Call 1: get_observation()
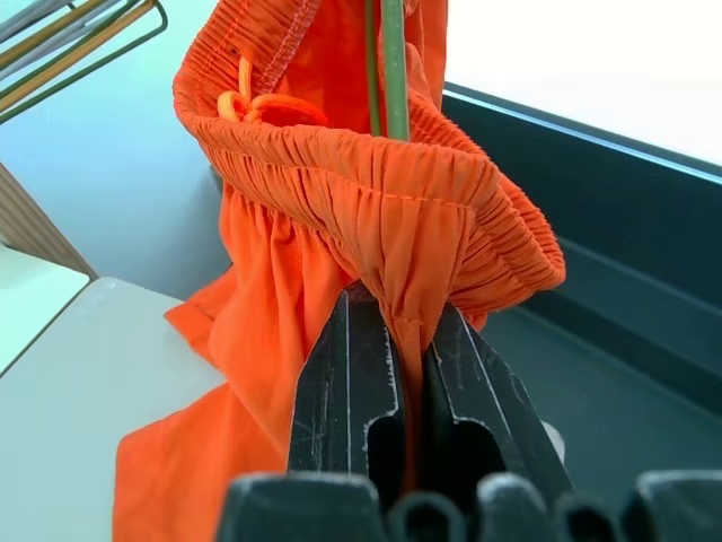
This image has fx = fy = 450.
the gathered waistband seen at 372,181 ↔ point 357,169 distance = 3 mm
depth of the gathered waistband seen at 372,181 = 65 mm
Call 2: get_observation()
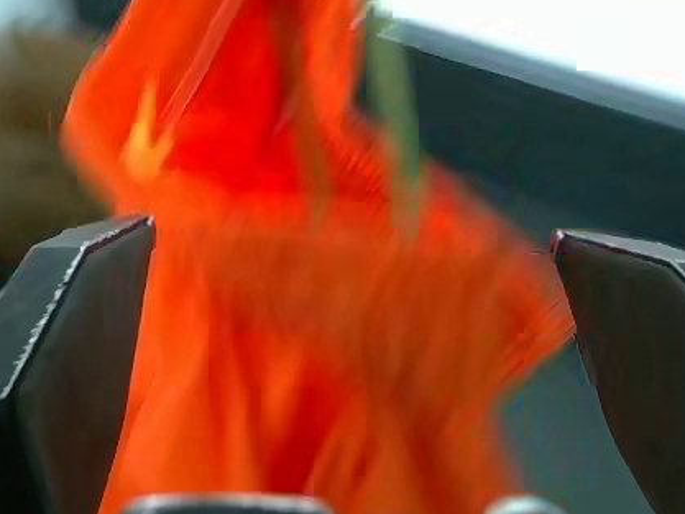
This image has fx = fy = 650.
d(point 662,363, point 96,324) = 67 mm
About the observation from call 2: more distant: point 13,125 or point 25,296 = Point 13,125
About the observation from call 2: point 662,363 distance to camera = 79 mm
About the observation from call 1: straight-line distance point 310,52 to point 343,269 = 82 mm
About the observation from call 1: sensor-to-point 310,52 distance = 137 mm
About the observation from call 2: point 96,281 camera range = 76 mm
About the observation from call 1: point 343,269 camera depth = 92 mm
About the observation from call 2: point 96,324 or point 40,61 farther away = Point 40,61
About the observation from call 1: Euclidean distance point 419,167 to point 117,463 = 324 mm
